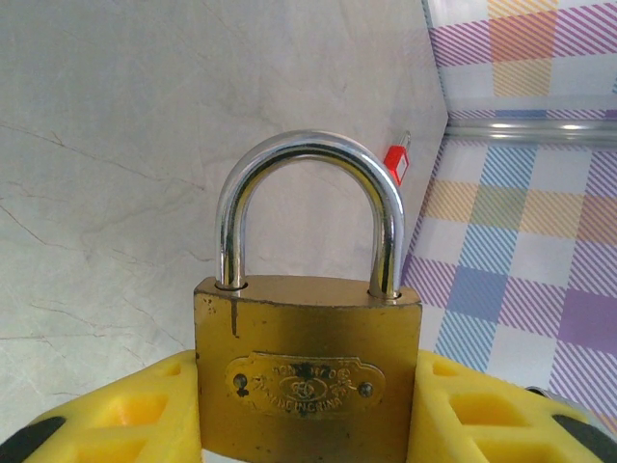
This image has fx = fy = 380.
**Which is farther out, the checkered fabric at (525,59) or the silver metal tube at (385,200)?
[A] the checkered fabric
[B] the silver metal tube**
A

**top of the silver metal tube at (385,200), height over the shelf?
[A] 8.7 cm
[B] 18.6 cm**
B

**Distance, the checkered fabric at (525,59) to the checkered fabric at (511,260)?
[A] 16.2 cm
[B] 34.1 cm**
B

